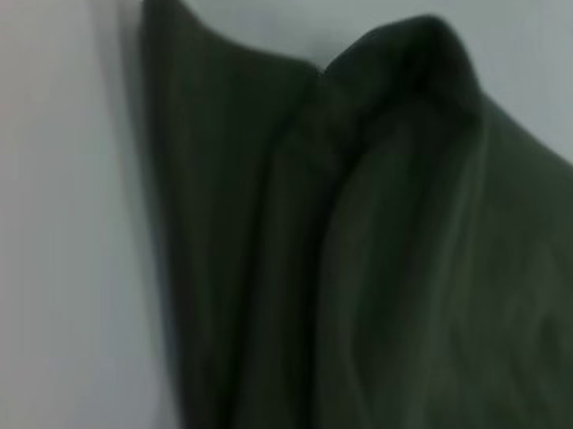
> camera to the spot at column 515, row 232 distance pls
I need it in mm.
375 millimetres from the camera.
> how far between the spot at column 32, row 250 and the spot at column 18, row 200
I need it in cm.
It's about 1.2 centimetres.
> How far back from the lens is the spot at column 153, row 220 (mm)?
Roughly 244 millimetres.
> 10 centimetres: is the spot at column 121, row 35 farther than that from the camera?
yes
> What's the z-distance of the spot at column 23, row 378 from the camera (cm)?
20.0 centimetres or so.
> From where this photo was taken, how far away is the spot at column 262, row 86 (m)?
It's 0.289 metres away.
